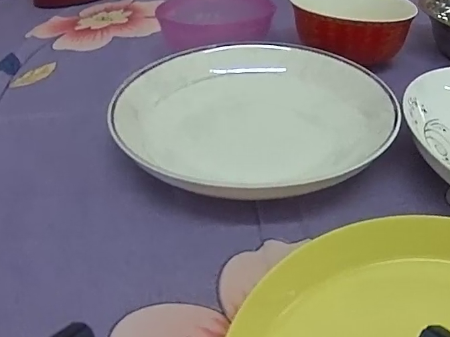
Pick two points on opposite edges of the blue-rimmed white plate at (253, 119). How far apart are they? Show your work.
Actual span ~ 16.9 cm
Edges: (107, 122), (399, 122)
Apparent span = 399 - 107 = 292 px
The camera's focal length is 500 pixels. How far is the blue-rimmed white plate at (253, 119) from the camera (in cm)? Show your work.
Distance = focal length * actual span / apparent span = 500 * 16.9 / 292 = 28.9 cm
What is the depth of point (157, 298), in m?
0.213
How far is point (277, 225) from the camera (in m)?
0.250
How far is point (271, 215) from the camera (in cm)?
25.5
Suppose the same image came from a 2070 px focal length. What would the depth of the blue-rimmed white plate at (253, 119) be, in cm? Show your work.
Distance = focal length * actual span / apparent span = 2070 * 16.9 / 292 = 119.8 cm
